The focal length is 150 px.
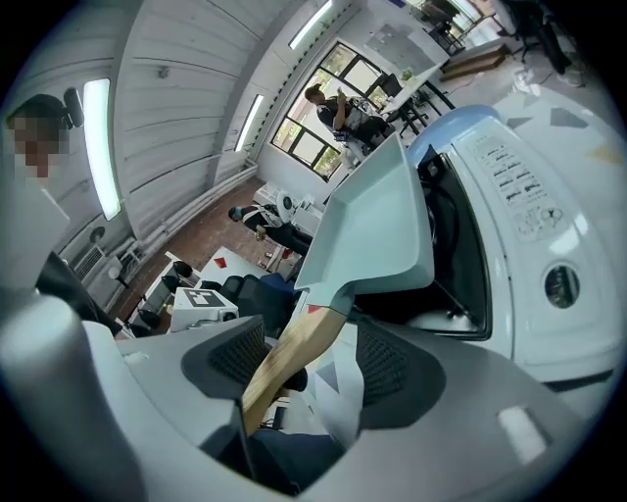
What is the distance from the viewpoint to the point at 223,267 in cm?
174.7

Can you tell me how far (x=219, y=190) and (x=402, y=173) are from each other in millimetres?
3639

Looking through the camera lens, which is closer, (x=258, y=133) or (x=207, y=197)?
(x=207, y=197)

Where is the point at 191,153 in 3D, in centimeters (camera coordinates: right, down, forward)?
(-197.3, -155.2, 178.8)

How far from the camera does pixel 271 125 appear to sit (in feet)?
10.971

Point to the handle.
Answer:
[289, 358]

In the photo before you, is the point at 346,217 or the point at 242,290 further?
the point at 242,290

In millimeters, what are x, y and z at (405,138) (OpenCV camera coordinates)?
(1643, -1934, 2022)

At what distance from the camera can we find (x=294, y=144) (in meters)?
3.747

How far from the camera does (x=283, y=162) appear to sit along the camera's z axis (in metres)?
3.950

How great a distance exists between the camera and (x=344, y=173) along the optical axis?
12.905 feet

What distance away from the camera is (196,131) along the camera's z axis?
5.135ft

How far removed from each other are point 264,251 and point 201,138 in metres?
2.402

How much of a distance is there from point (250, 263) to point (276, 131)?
3840mm

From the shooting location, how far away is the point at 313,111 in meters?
3.069

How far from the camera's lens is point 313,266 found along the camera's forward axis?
215 mm

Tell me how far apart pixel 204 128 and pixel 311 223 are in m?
2.927

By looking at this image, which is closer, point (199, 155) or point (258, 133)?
point (199, 155)
